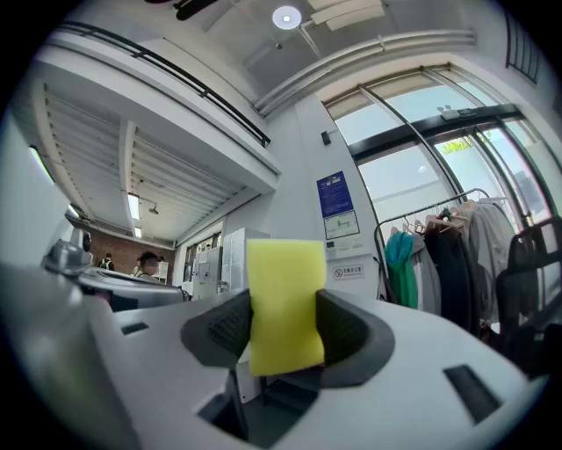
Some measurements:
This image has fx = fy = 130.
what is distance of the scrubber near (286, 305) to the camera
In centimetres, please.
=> 9.6 cm.
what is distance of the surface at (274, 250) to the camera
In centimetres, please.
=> 10.5 cm.
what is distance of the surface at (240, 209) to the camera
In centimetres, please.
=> 229.7 cm.
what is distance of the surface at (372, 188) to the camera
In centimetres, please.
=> 137.0 cm.
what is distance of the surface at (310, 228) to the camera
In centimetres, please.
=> 134.4 cm.
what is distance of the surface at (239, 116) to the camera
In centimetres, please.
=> 188.6 cm.
